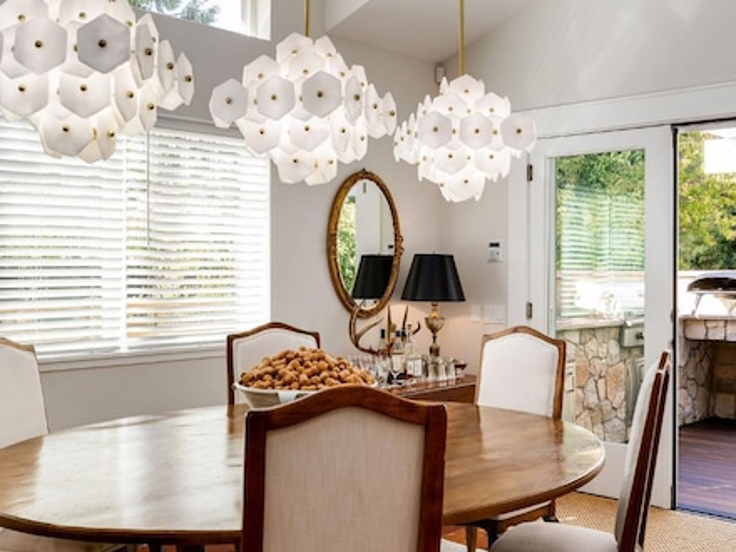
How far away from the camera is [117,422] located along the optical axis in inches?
112

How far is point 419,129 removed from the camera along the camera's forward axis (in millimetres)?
2883

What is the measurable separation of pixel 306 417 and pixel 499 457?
94 cm

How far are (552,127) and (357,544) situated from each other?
3727 mm

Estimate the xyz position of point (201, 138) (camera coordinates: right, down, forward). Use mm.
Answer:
(-843, -698, 4227)

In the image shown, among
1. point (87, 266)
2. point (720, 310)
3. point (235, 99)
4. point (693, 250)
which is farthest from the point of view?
point (693, 250)

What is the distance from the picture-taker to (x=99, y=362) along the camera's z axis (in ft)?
12.4

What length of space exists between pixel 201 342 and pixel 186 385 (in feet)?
0.79

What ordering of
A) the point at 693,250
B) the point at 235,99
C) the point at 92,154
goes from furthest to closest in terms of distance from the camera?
the point at 693,250 → the point at 235,99 → the point at 92,154

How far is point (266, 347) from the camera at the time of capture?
3.58 meters

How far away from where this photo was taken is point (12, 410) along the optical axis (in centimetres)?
279

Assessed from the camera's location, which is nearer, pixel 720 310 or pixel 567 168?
pixel 567 168

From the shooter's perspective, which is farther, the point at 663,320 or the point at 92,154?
the point at 663,320

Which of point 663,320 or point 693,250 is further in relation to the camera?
point 693,250

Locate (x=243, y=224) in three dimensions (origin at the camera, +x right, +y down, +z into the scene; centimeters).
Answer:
(-66, -27, 443)

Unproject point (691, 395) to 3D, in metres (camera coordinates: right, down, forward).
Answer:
(2.83, 1.05, 7.26)

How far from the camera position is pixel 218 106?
2496 mm

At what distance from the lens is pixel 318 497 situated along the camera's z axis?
1.56 metres

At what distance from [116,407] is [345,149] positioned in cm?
193

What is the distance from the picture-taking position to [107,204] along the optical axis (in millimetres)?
3845

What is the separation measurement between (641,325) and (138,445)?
10.2 feet

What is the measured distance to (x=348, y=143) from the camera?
2.61 m

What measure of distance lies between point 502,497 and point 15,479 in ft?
3.85
